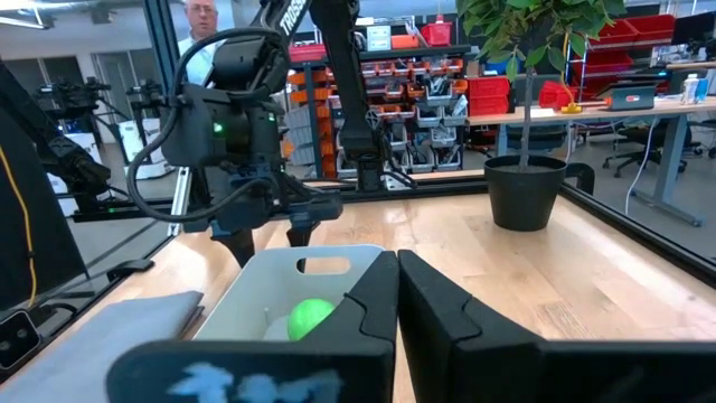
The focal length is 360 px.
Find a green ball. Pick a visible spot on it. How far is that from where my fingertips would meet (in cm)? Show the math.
Where the fingertips would meet: pixel (394, 264), depth ≈ 10.9 cm
Green ball: pixel (311, 311), depth ≈ 32.9 cm
Ahead = object depth - fingertip depth = 32.9 - 10.9 = 22.0 cm
Right of the fingertips ≈ -5.4 cm
Down from the fingertips ≈ 8.1 cm
Distance = sqrt(ahead^2 + right^2 + down^2) = sqrt(22.0^2 + (-5.4)^2 + 8.1^2) = 24.1 cm
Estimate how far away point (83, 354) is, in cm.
35.1
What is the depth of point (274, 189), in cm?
37.9
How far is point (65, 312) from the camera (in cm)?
46.8
